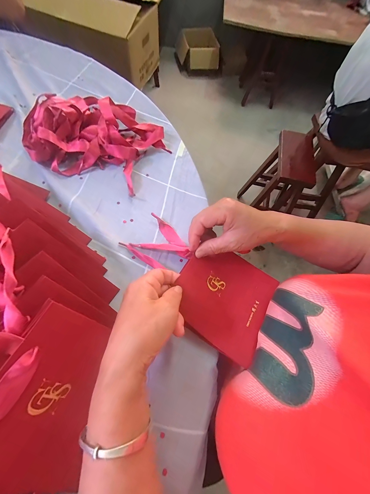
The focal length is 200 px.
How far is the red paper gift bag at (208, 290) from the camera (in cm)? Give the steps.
Edges: (119, 242), (256, 340)
True size ≈ 24.1 cm
Size in the image = √((256 - 119)² + (340 - 242)²) = 168 px
Distance from the camera = focal length × true size / size in the image = 200 × 24.1 / 168 = 28.7 cm
